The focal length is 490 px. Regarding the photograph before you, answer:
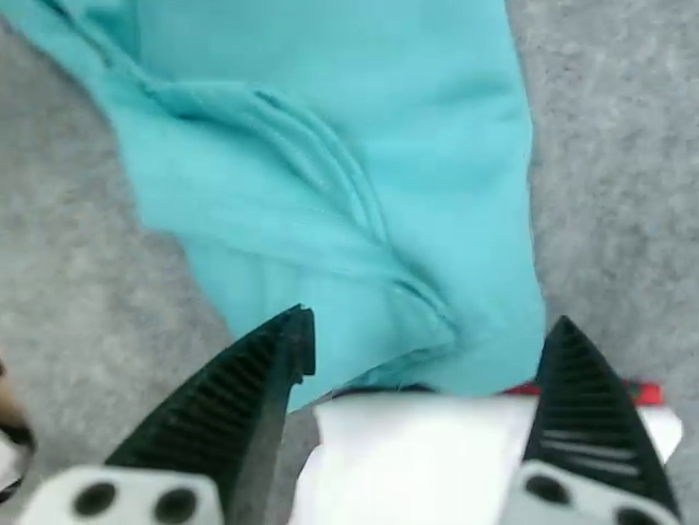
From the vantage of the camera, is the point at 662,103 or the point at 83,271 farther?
the point at 83,271

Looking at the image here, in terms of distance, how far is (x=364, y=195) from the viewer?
0.170 metres

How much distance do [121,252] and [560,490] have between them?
168 millimetres

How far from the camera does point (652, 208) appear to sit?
176 mm

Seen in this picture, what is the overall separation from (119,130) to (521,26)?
0.421 ft

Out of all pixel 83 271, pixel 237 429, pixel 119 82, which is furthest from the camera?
pixel 83 271

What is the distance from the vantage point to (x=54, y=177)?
0.176 m

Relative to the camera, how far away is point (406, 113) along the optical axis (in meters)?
0.162

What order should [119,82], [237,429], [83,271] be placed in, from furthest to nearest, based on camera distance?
[83,271] > [119,82] > [237,429]

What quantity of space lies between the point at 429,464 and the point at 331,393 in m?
0.043

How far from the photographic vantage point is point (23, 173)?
6.90 inches

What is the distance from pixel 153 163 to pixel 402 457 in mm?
127

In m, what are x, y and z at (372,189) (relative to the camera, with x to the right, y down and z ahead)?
(0.010, -0.023, 0.172)

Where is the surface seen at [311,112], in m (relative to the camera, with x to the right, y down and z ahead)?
(-0.010, -0.047, 0.162)

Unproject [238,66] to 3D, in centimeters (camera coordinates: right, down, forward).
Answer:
(-3.3, -6.0, 15.7)

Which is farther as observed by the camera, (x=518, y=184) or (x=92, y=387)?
(x=92, y=387)

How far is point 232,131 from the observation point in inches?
6.48

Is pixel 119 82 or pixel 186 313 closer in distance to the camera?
pixel 119 82

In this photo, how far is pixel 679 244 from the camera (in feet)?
0.598

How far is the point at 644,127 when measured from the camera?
0.163m

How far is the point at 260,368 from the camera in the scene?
4.19 inches

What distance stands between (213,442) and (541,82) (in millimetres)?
141

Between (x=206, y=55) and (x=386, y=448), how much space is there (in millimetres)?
140
